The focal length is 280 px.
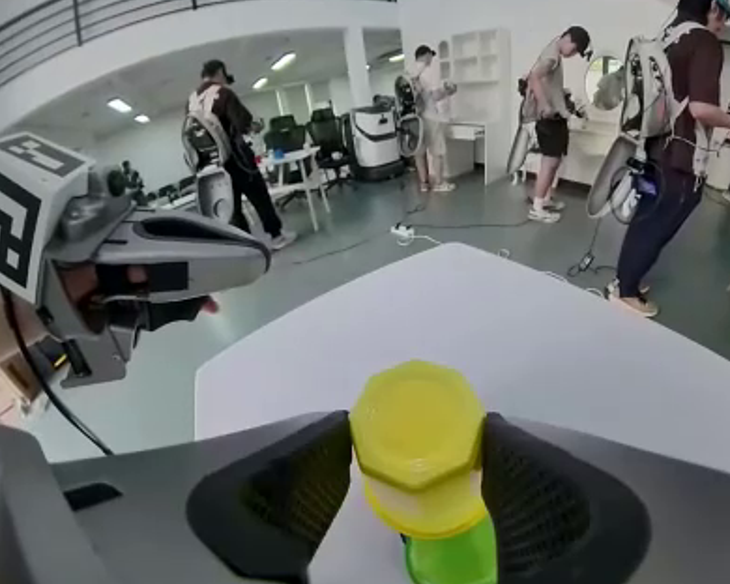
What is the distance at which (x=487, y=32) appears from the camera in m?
2.380

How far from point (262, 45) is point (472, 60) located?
3096 millimetres

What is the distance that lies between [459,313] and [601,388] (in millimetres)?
249

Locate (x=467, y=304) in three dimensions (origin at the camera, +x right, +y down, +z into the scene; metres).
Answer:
(0.178, 0.023, 0.477)

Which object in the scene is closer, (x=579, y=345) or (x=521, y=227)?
(x=579, y=345)

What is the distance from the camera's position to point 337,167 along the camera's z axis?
381.2 centimetres

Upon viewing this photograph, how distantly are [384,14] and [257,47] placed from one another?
203.3cm

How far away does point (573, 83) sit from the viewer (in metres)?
2.045

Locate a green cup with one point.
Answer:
(455, 560)

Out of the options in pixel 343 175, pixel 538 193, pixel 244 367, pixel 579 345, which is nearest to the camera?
pixel 579 345

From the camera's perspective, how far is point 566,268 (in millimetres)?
1616

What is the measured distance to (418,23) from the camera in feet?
10.225

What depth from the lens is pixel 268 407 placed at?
0.394 metres

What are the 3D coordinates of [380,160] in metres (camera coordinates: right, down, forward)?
(0.186, -1.885, 3.827)

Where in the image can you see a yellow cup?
[418, 446]

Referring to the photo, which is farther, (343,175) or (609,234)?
(343,175)

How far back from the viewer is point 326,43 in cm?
392.0

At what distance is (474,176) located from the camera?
344.6 centimetres

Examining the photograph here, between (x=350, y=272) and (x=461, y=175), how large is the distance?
100.31 inches
